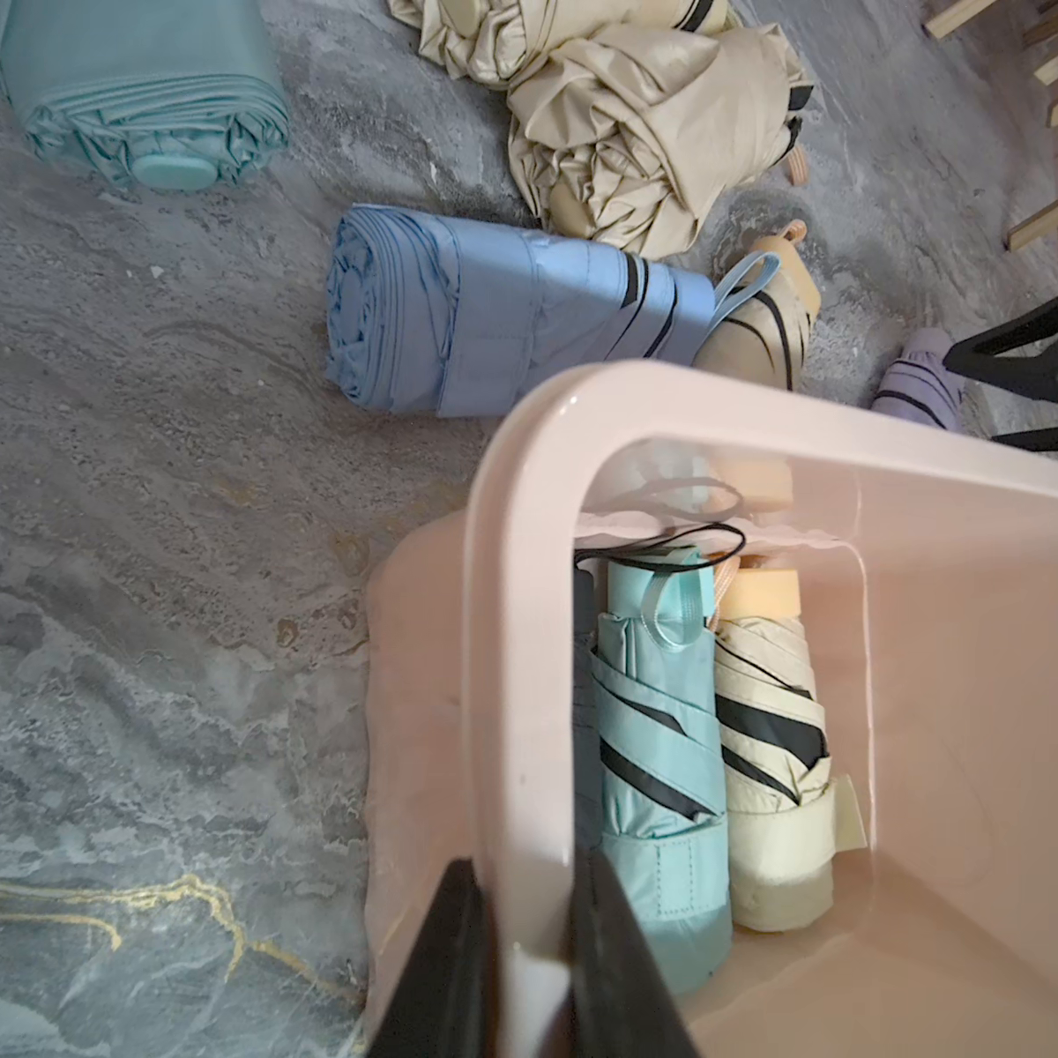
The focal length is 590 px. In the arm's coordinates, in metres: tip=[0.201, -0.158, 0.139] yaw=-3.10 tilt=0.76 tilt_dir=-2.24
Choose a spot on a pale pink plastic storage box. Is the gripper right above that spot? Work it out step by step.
Pale pink plastic storage box: pixel (991, 942)
Going straight down, the gripper lands at: (331, 725)
Error right in the image: about 0.225 m
Error up in the image: about -0.085 m
Image right, in the arm's axes = (cos(yaw), sin(yaw)) = (cos(-3.10), sin(-3.10)) = (-0.999, -0.042)
Image up, in the arm's axes = (-sin(yaw), cos(yaw)) = (0.042, -0.999)
Move = error right * image right + error up * image up = 0.225 * (-0.999, -0.042) + (-0.085) * (0.042, -0.999) = (-0.228, 0.075) m
Target = tip + move = (0.201, -0.158) + (-0.228, 0.075) = (-0.027, -0.083) m
Distance to move = sqrt((-0.228)^2 + 0.075^2) = 0.240 m
Lined up (within 0.02 m)? 0.240 >= 0.02, so no
